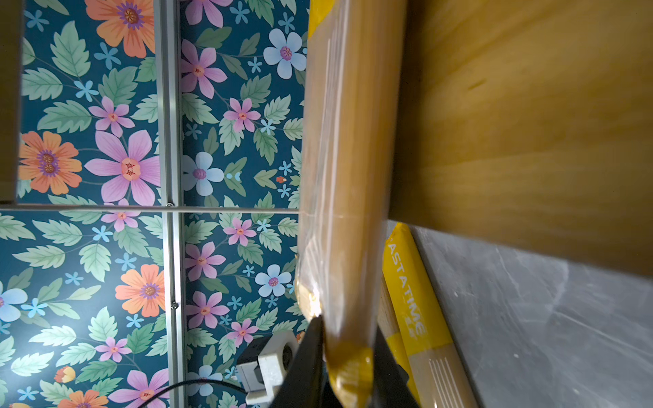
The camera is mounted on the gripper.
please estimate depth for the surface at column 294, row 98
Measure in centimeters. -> 51.4 cm.
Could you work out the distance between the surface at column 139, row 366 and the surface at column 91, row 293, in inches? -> 7.7 in.
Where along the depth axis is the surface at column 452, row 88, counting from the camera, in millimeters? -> 64 mm.
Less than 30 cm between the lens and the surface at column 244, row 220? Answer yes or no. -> No.
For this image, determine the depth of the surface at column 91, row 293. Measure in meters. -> 0.471 m.
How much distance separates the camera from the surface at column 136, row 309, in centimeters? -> 50.4 cm.
